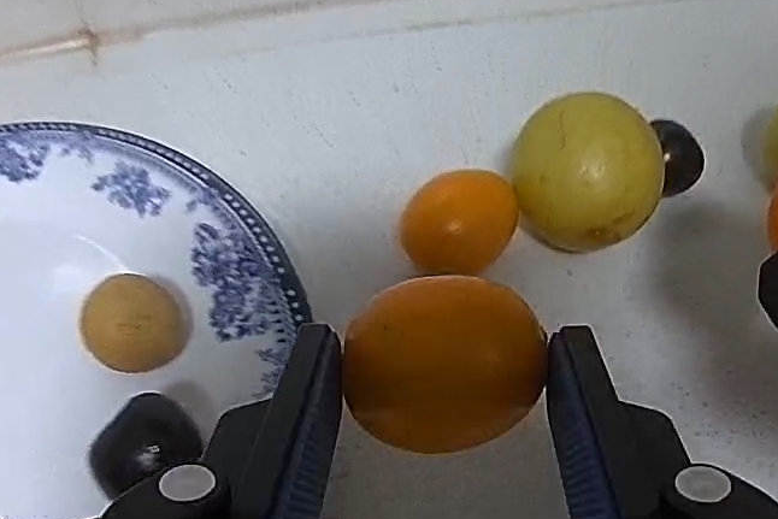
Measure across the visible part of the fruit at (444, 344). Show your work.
Real size ≈ 2.9 cm
Edges: (444, 276), (444, 452)
Apparent size = 452 - 276 = 176 px
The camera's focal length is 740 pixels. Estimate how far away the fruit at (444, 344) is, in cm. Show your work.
Distance from the camera = focal length * real size / apparent size = 740 * 2.9 / 176 = 12.2 cm
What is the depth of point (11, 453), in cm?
16.5
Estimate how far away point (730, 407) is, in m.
0.198
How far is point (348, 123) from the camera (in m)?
0.278
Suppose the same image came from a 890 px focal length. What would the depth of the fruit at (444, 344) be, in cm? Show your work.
Distance from the camera = focal length * real size / apparent size = 890 * 2.9 / 176 = 14.7 cm
